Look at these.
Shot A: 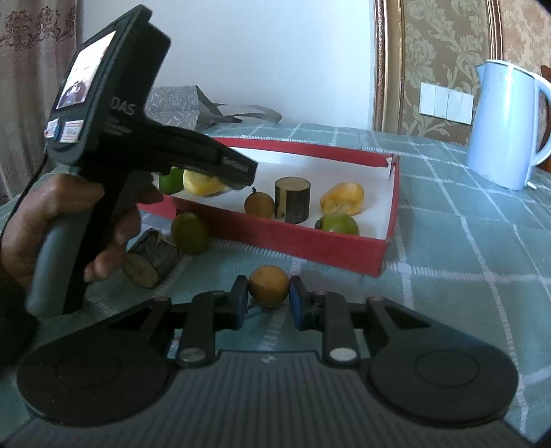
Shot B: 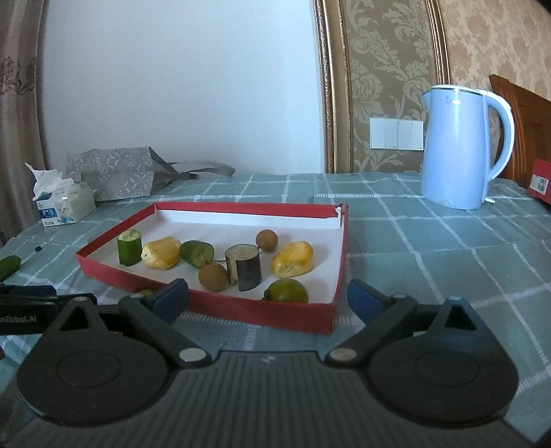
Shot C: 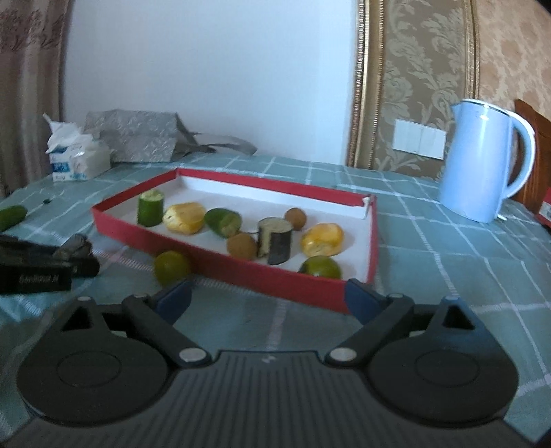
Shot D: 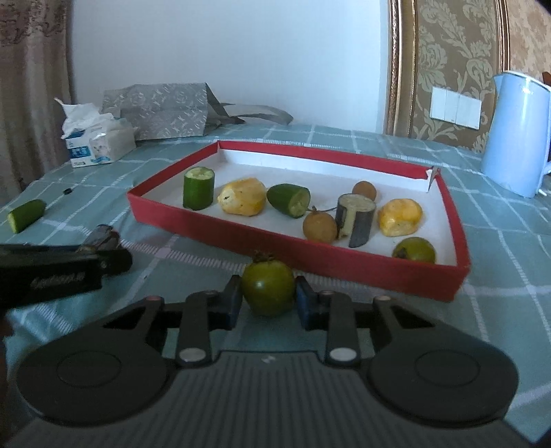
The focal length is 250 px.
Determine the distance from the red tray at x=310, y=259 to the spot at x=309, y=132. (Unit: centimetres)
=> 42.0 cm
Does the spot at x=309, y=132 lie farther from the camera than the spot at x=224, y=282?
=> Yes
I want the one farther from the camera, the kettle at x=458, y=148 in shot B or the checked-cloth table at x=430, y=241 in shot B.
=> The kettle
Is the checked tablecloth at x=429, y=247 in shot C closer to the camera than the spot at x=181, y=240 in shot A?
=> No
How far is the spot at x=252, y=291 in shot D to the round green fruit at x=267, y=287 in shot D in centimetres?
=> 0.8 cm
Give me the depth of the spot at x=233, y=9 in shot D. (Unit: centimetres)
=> 59.3 cm
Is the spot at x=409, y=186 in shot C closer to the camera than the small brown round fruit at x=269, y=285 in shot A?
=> No
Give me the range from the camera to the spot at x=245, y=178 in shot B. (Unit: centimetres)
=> 64.4 cm
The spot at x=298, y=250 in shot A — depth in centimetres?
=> 20.0 cm
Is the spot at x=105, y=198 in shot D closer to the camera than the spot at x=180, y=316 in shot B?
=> No
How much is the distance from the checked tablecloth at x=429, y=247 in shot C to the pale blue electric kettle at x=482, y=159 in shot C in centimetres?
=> 25.6 cm
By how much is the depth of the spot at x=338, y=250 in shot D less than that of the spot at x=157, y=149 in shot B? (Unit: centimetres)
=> 67.0 cm
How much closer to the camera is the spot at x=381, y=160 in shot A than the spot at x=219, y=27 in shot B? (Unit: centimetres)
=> 34.1 cm
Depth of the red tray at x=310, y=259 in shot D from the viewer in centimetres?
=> 17.9 cm
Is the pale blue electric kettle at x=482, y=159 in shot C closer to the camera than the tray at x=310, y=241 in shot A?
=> No
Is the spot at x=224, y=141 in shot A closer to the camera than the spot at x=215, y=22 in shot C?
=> Yes
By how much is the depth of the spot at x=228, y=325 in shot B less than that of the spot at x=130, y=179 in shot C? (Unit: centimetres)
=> 24.8 cm
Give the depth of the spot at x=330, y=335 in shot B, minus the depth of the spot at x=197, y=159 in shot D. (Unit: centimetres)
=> -15.5 cm
